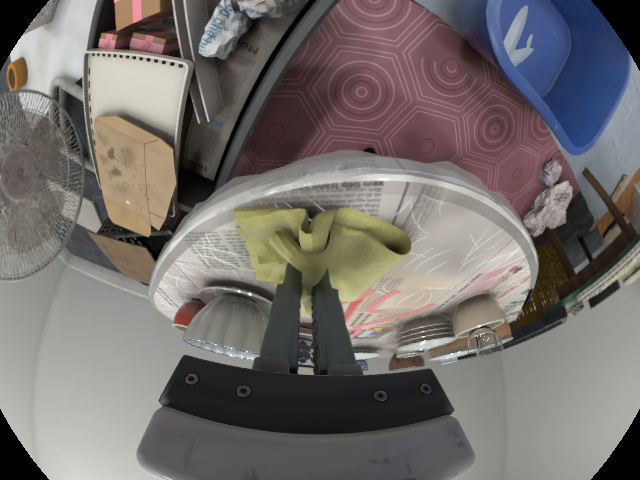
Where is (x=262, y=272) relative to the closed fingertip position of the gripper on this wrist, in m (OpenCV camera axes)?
(-0.039, 0.003, 0.014)

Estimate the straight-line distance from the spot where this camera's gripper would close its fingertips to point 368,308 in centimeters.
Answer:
12.3

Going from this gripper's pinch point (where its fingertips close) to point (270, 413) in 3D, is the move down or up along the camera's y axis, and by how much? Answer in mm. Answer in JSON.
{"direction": "down", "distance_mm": 17}

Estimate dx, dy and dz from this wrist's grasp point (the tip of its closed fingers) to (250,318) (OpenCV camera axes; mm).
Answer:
(-55, 49, 24)

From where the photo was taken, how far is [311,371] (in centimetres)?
28.2

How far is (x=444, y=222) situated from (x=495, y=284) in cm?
17.4

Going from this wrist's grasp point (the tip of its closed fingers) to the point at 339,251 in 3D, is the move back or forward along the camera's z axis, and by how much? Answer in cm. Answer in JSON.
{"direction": "back", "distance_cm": 1.8}

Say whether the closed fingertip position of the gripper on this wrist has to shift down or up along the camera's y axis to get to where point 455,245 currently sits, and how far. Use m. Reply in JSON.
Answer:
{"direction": "up", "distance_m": 0.021}

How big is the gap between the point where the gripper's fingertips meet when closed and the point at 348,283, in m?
0.034

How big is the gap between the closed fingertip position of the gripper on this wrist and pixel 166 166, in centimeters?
22.5

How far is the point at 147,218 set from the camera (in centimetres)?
30.2

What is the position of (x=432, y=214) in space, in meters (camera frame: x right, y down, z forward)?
(0.069, -0.016, 0.121)

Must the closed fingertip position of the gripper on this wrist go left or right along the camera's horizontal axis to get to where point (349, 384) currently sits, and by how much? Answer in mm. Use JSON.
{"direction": "right", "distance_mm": 19}

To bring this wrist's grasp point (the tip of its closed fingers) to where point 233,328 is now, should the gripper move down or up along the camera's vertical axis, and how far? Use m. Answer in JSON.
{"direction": "down", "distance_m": 0.053}

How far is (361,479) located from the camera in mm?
24

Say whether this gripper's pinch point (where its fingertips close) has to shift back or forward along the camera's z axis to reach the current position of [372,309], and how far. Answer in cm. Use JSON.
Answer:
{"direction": "forward", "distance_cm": 8.7}

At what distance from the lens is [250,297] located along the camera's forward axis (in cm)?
22.3

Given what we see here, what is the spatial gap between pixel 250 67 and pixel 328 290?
0.856 ft

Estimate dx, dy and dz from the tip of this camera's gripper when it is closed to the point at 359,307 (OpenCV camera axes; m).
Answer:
(0.057, 0.056, 0.083)

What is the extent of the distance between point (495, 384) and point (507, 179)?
1.960 m
